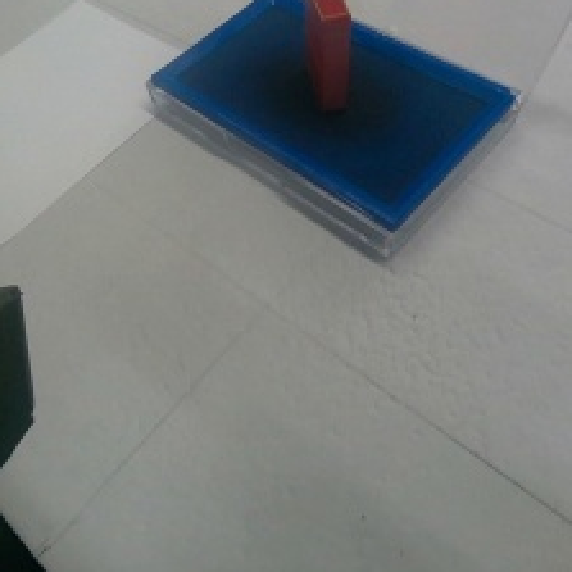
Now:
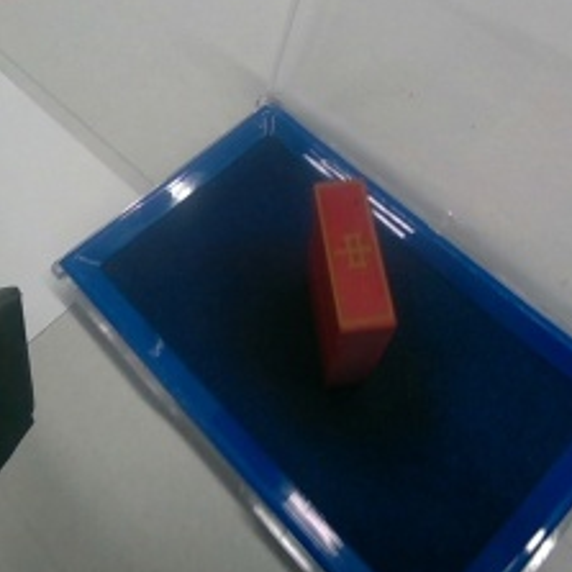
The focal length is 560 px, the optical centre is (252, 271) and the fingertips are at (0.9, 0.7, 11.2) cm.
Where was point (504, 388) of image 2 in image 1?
[428, 101]
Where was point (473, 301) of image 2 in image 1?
[406, 64]
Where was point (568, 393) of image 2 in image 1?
[467, 97]
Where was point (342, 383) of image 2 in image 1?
[333, 108]
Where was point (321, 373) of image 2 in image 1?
[319, 101]
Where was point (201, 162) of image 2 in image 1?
[231, 23]
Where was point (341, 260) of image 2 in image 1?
out of view
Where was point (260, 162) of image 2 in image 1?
[269, 19]
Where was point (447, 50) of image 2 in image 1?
out of view
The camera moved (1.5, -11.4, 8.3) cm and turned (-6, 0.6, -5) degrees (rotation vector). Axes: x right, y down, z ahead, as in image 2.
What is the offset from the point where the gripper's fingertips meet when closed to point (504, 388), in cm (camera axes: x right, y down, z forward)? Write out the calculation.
In image 1: (428, 101)
Lens distortion: small
With the camera's turn undone = (428, 101) rotated by (6, -0.6, 5) degrees = (445, 52)
Parallax in y = 52 - 388 = -336 px
Pixels from centre = 52 - 271 = -219 px
Depth = (focal length · move down - pixels from centre · move ahead) / parallax = (560 · (-11.4) - (-219) · 8.3) / (-336) = (-6384 - (-1817.7)) / (-336) = -4566.3 / (-336) = 13.6 cm
Right of the camera = (x - centre x) · depth / focal length = (504 - 252) · 13.6 / 560 = 6.1 cm
Down from the camera = (y - centre y) · depth / focal length = (388 - 271) · 13.6 / 560 = 2.8 cm
From the fingertips = (right, down, depth) - fingertips = (6.1, 2.8, 13.6) - (0.9, 0.7, 11.2) = (5.2, 2.1, 2.4) cm
Between the fingers? no
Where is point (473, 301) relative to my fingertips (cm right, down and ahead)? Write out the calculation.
In image 1: (406, 64)
Lens distortion: small
With the camera's turn undone = (406, 64) rotated by (6, -0.6, 5) degrees = (427, 10)
Parallax in y = 10 - 301 = -291 px
Pixels from centre = 10 - 271 = -261 px
Depth = (focal length · move down - pixels from centre · move ahead) / parallax = (560 · (-11.4) - (-261) · 8.3) / (-291) = (-6384 - (-2166.3)) / (-291) = -4217.7 / (-291) = 14.5 cm
Right of the camera = (x - centre x) · depth / focal length = (473 - 252) · 14.5 / 560 = 5.7 cm
Down from the camera = (y - centre y) · depth / focal length = (301 - 271) · 14.5 / 560 = 0.8 cm
From the fingertips = (right, down, depth) - fingertips = (5.7, 0.8, 14.5) - (0.9, 0.7, 11.2) = (4.8, 0.1, 3.3) cm
Between the fingers? no
